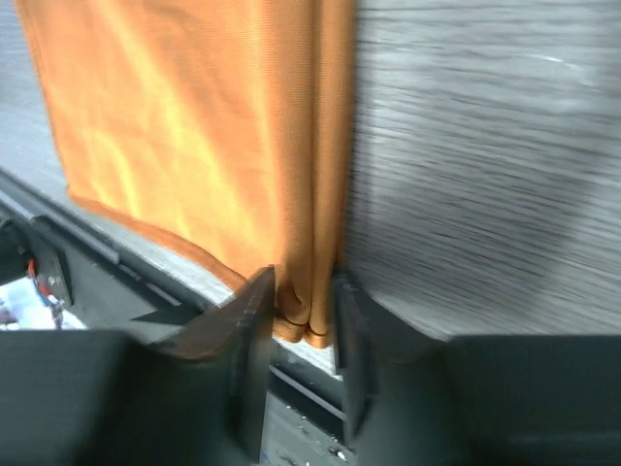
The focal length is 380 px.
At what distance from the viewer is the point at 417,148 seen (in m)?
0.114

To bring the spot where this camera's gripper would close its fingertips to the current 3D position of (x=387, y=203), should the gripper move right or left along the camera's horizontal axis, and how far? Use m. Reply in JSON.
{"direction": "right", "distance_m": 0.028}

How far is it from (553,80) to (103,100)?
0.226 meters

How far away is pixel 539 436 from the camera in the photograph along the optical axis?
0.097ft

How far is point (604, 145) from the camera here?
8.7 centimetres

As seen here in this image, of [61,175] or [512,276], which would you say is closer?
[512,276]

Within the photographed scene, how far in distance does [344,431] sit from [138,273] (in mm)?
209

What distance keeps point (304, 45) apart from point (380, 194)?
0.054m

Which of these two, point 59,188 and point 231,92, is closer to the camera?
point 231,92

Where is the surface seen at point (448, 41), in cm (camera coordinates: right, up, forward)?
(3.6, 5.0, 9.9)

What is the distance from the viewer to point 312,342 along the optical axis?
0.164 metres

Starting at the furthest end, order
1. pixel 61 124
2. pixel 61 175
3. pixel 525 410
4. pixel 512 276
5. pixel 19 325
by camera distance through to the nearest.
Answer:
1. pixel 19 325
2. pixel 61 175
3. pixel 61 124
4. pixel 512 276
5. pixel 525 410

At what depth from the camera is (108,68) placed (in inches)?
8.06

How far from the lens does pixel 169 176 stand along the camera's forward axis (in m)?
0.201

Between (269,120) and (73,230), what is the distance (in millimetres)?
326

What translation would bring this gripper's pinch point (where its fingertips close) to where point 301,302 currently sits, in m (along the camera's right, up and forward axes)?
(-0.002, -0.011, 0.007)

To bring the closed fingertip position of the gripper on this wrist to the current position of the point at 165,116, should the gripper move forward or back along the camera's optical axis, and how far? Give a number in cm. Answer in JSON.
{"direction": "forward", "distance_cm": 3.5}

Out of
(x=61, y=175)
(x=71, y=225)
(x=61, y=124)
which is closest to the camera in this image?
(x=61, y=124)

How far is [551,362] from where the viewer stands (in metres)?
0.033

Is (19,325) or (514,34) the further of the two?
(19,325)

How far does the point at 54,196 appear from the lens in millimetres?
332

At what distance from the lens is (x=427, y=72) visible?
105 millimetres

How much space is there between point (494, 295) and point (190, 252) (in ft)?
0.513

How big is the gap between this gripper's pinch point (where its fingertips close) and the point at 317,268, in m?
0.006

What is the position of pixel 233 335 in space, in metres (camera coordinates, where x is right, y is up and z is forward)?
(-0.017, -0.022, 0.081)

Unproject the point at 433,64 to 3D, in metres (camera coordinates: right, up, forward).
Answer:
(0.033, 0.046, 0.104)

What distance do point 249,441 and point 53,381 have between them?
67 millimetres
